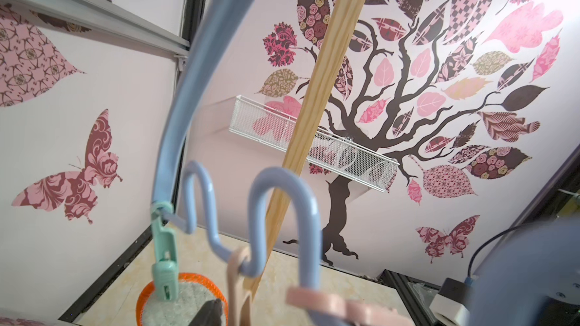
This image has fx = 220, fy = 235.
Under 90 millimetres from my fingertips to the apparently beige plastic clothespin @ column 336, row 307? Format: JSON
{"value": true}
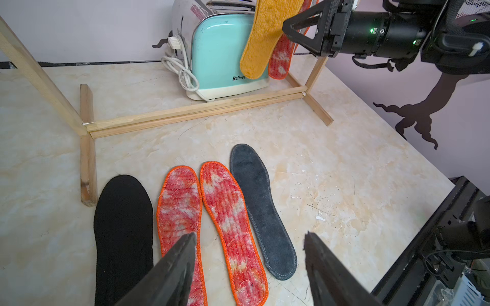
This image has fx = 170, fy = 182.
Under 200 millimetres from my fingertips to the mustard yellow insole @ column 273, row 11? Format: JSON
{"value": false}
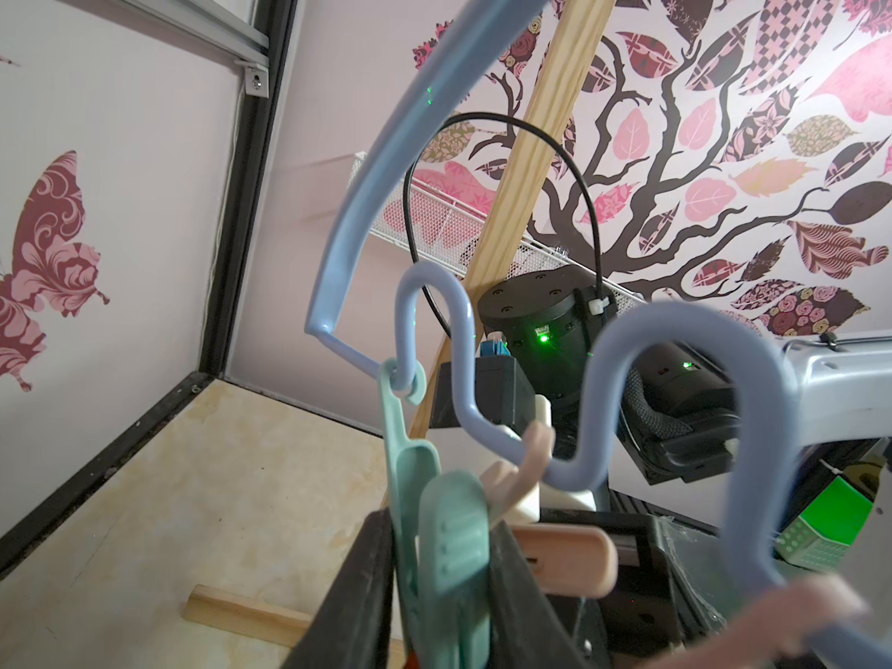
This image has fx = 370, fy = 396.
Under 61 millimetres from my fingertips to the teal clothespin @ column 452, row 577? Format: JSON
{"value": true}
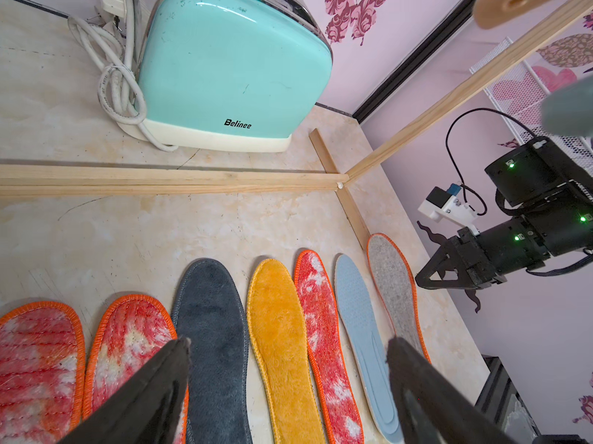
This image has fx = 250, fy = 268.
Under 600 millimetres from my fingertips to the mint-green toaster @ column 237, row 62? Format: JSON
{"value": true}
